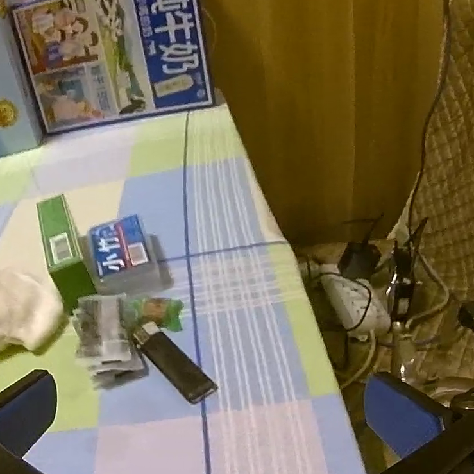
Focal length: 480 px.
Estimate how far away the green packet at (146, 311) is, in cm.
39.7
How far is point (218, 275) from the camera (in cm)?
42.5
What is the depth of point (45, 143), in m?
0.72
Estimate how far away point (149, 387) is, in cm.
34.0
